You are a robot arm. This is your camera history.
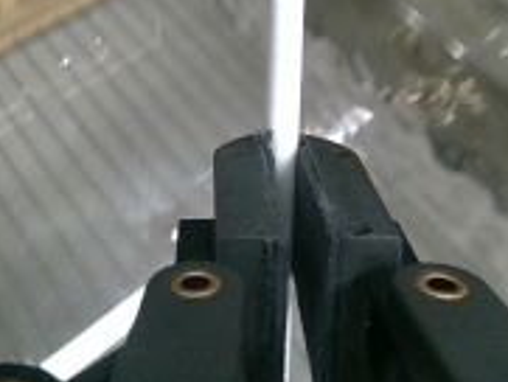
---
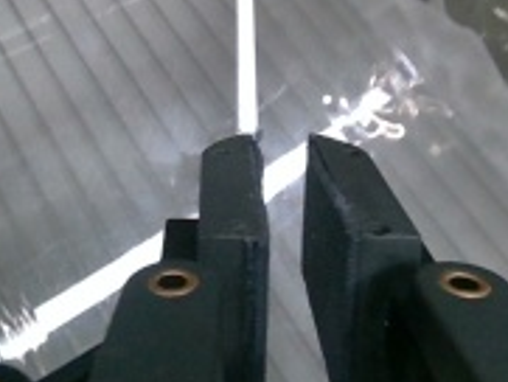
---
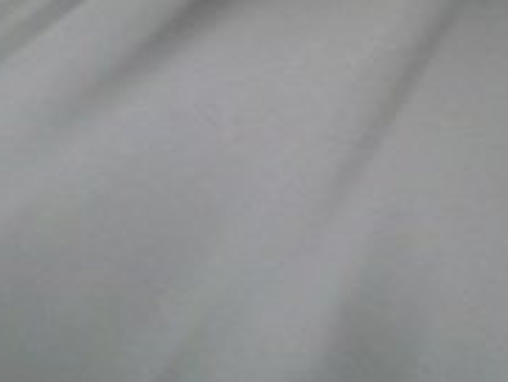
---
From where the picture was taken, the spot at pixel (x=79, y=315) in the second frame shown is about 16.8 cm away.
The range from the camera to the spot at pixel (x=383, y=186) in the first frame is 23.5 cm.
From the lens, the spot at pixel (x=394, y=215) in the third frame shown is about 17.9 cm away.
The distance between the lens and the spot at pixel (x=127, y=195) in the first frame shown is 22.8 cm.
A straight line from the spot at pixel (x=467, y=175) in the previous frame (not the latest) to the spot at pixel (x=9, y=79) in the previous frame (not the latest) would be 14.7 cm long.
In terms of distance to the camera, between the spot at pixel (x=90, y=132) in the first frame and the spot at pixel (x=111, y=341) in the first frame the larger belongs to the spot at pixel (x=90, y=132) in the first frame.
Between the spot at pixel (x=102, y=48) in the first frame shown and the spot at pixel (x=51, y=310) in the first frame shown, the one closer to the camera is the spot at pixel (x=51, y=310) in the first frame shown.
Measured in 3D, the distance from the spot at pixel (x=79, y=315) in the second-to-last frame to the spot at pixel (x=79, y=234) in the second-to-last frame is 2.3 cm.
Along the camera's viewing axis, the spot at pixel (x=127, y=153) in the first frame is 23.6 cm out.
